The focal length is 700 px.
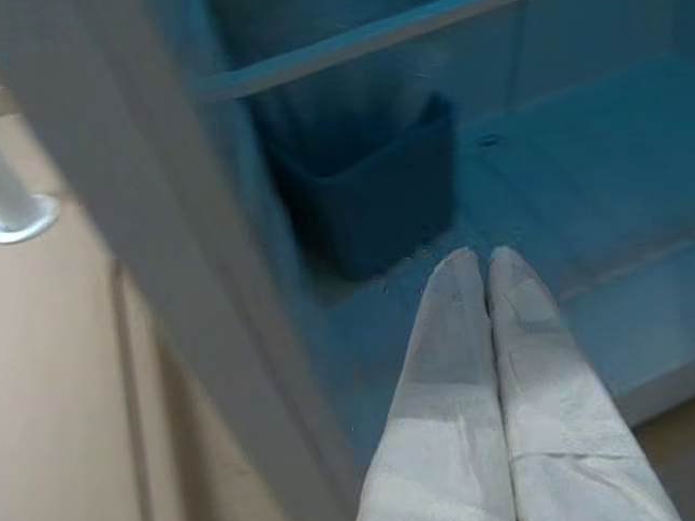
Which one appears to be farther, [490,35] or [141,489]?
[490,35]

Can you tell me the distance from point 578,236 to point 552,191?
4.0cm

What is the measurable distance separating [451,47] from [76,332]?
326 millimetres

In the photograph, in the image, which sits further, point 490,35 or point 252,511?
point 490,35

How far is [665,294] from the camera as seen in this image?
34.7 centimetres

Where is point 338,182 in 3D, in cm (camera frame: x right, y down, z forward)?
(-0.3, -3.8, 34.9)

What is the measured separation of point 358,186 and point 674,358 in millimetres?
177

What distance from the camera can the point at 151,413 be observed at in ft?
1.412

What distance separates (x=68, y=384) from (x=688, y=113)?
44.0 centimetres

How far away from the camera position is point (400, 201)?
37.7 cm

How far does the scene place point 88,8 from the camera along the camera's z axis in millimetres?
156

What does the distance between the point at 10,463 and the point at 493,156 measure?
1.170 ft

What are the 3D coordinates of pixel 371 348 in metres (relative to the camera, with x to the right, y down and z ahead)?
(0.013, 0.047, 0.369)

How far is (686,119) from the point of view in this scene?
0.427 metres

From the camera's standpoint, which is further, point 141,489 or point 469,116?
point 469,116

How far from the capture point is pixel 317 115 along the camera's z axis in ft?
1.216

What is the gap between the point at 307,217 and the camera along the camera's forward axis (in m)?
0.380

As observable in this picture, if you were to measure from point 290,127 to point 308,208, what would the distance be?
4.2 centimetres

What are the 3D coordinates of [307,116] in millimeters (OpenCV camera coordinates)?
(-19, -73, 368)

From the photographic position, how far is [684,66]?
1.454 ft

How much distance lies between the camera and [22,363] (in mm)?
510
